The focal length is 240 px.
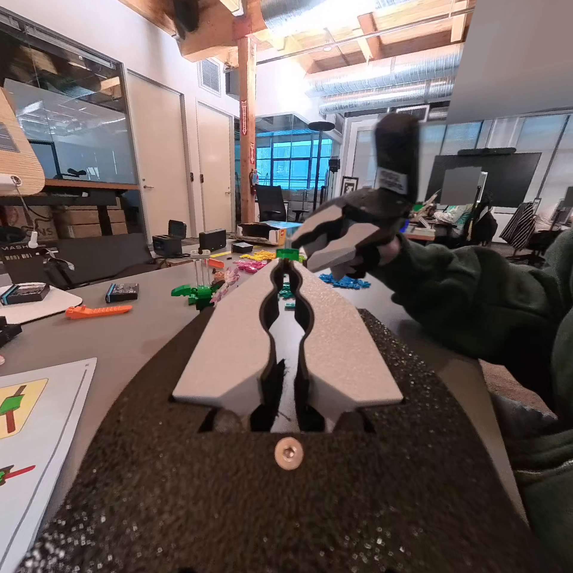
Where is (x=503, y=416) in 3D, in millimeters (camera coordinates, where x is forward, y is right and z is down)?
(262, 237, 142)

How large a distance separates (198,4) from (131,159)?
235.9 cm

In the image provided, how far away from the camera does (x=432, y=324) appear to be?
31.3 cm

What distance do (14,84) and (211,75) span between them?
286.3cm

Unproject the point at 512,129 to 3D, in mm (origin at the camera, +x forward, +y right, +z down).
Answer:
(4632, 4361, -3027)

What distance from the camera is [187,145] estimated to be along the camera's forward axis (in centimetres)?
419.3

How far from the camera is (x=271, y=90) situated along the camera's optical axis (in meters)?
4.50

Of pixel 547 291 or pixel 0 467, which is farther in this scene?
pixel 547 291

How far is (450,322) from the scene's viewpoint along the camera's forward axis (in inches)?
11.86

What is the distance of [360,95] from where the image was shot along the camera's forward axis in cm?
469.3

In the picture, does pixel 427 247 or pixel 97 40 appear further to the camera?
pixel 97 40

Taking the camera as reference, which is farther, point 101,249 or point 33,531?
point 101,249

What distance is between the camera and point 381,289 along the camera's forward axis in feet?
1.62

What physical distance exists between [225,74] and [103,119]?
8.383 ft

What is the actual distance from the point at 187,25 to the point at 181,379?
5.13 metres

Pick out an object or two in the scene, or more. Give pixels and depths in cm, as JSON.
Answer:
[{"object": "green model", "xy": [198, 293], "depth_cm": 31.0}, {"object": "booklet", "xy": [37, 440], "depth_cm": 16.0}, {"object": "table", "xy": [130, 334], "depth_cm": 28.7}]

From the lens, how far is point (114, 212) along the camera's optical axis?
11.751ft

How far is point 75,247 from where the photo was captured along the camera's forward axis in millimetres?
499
